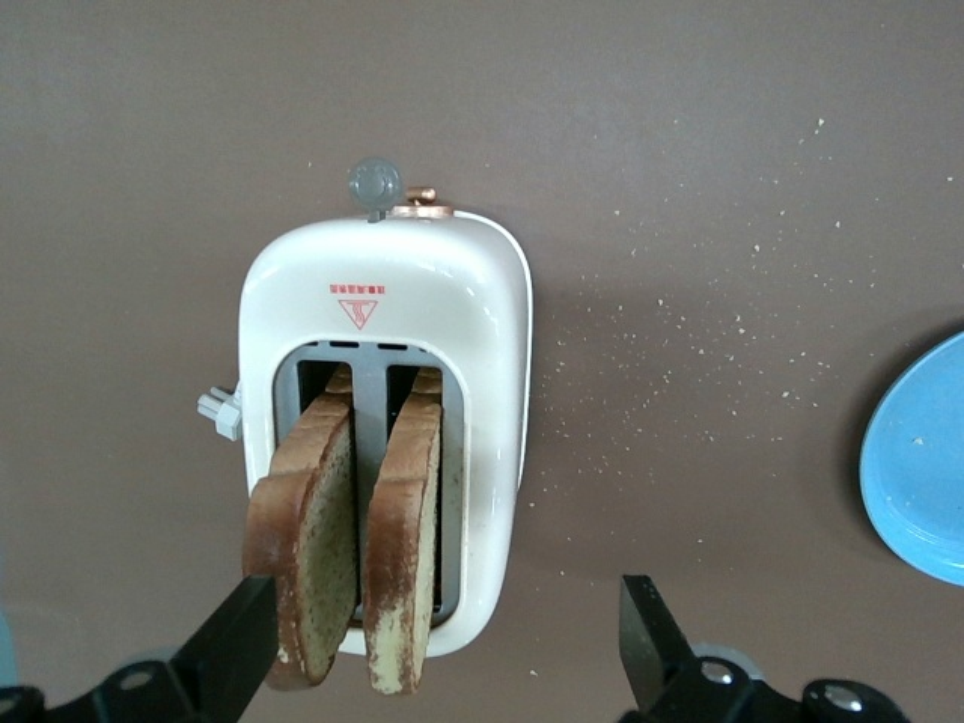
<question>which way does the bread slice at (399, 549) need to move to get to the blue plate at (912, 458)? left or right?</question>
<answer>Right.</answer>
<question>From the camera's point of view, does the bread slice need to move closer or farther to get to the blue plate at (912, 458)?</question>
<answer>Farther.</answer>
